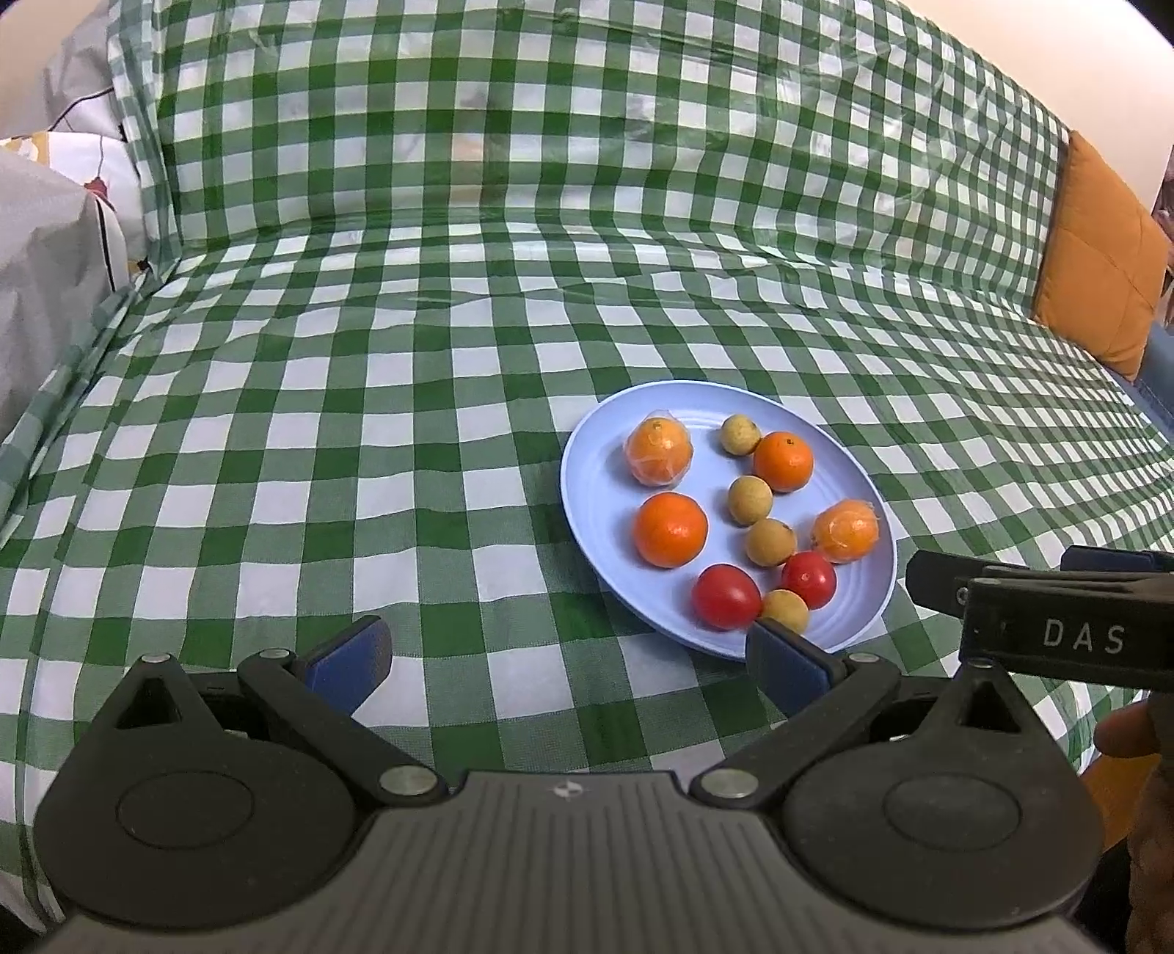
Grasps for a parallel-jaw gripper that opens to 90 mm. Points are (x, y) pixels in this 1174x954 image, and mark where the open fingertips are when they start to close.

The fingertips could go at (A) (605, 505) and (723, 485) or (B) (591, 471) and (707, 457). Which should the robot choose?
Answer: B

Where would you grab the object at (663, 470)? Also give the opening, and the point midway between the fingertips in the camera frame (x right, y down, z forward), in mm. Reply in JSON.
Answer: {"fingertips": [[606, 449], [701, 484]], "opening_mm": 59, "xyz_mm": [48, -13, 314]}

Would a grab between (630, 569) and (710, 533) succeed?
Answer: Yes

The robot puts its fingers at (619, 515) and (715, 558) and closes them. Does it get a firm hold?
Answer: Yes

